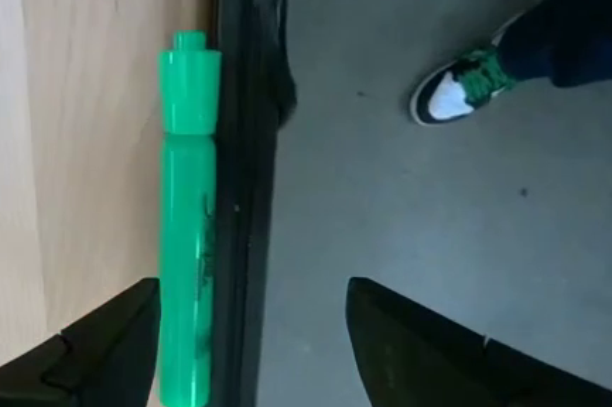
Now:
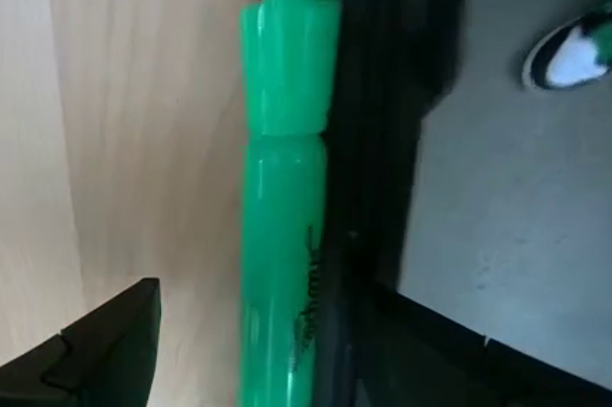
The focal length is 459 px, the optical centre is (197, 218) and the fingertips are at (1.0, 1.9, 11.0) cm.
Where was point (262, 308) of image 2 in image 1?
[175, 259]
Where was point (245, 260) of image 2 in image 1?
[162, 224]
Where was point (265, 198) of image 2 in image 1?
[175, 179]
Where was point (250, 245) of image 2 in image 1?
[165, 209]
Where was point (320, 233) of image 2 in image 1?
[212, 204]
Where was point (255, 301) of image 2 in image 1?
[169, 253]
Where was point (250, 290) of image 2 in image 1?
[166, 246]
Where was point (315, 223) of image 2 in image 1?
[209, 195]
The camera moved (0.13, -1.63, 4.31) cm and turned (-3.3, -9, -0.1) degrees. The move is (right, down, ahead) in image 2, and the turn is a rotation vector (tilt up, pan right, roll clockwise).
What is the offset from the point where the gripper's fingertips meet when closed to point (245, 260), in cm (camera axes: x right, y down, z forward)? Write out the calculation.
In image 1: (162, 224)
Lens distortion: small
Without the rotation = (162, 224) rotated by (3.3, 9, 0.1) degrees = (234, 197)
Shift in y = 197 - 260 = -63 px
Pixels from centre = 197 - 218 = -21 px
Depth = (focal length * move down - pixels from centre * move ahead) / shift = (459 * (-1.63) - (-21) * 4.31) / (-63) = (-748.17 - (-90.51)) / (-63) = -657.66 / (-63) = 10.4 cm
Right of the camera = (x - centre x) * depth / focal length = (245 - 197) * 10.4 / 459 = 1.1 cm
Down from the camera = (y - centre y) * depth / focal length = (260 - 218) * 10.4 / 459 = 1.0 cm
Offset = (right, down, depth) - fingertips = (1.1, 1.0, 10.4) - (1.0, 1.9, 11.0) = (0.1, -0.9, -0.6) cm
If I closed now, would that point be between the fingertips? maybe
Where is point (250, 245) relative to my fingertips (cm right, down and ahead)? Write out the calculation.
In image 1: (165, 209)
Lens distortion: small
Without the rotation = (165, 209) rotated by (3.3, 9, 0.1) degrees = (237, 182)
Shift in y = 182 - 245 = -63 px
Pixels from centre = 182 - 218 = -36 px
Depth = (focal length * move down - pixels from centre * move ahead) / shift = (459 * (-1.63) - (-36) * 4.31) / (-63) = (-748.17 - (-155.16)) / (-63) = -593.01 / (-63) = 9.4 cm
Right of the camera = (x - centre x) * depth / focal length = (250 - 197) * 9.4 / 459 = 1.1 cm
Down from the camera = (y - centre y) * depth / focal length = (245 - 218) * 9.4 / 459 = 0.6 cm
Offset = (right, down, depth) - fingertips = (1.1, 0.6, 9.4) - (1.0, 1.9, 11.0) = (0.1, -1.3, -1.6) cm
If I closed now, would that point be between the fingertips? maybe
